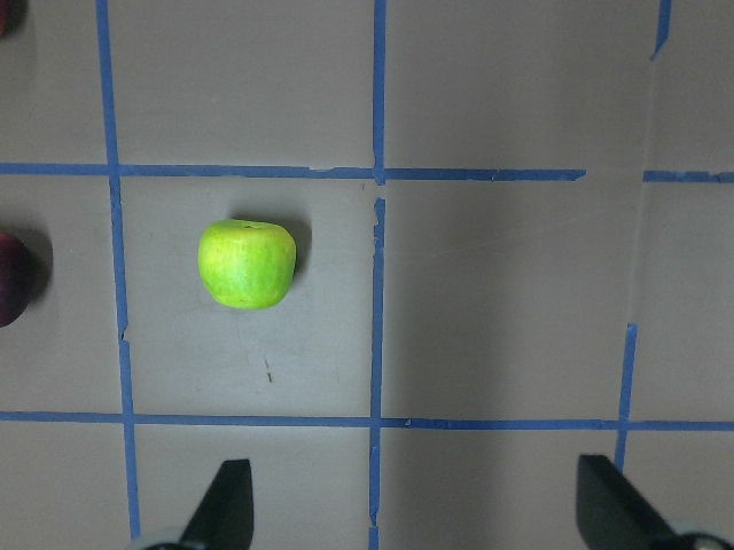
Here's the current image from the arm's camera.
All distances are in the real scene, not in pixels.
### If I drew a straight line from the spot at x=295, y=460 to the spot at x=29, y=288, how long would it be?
The distance is about 11.5 inches.

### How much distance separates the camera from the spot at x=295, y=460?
Approximately 20.6 inches.

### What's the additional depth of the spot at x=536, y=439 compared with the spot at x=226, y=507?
That's about 15.6 inches.

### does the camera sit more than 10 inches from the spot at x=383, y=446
yes

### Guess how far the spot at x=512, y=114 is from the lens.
Close to 18.4 inches.

